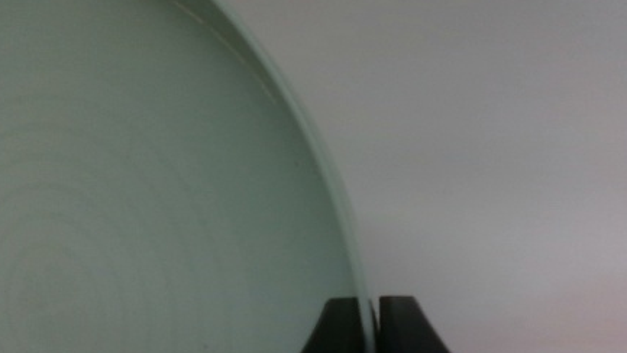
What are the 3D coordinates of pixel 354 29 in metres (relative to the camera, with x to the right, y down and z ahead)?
(0.021, -0.075, 0.335)

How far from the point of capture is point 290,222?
0.130 metres

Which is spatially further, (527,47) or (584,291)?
(527,47)

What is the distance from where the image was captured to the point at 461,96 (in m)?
0.302

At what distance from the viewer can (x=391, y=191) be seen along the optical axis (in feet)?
0.993

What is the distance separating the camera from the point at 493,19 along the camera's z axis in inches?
12.05

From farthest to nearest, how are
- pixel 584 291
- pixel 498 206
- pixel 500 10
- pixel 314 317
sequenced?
pixel 500 10 → pixel 498 206 → pixel 584 291 → pixel 314 317

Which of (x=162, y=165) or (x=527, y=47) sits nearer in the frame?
(x=162, y=165)

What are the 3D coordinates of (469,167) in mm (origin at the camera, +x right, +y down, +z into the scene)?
(70, -4, 292)

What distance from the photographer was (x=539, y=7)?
11.75 inches

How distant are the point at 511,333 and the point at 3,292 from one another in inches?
7.51

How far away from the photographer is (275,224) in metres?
0.131

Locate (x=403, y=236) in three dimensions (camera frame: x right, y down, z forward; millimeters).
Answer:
(41, 27, 295)

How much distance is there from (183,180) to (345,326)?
0.172 ft

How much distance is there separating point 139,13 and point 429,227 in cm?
18.8

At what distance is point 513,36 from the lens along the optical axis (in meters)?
0.300

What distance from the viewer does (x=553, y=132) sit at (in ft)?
0.924

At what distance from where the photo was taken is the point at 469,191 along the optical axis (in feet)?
0.948

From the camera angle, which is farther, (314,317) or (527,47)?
(527,47)

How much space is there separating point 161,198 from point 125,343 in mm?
34

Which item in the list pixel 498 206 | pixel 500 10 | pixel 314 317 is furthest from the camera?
pixel 500 10

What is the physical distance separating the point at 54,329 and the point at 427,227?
0.179 meters

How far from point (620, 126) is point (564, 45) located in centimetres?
4.6
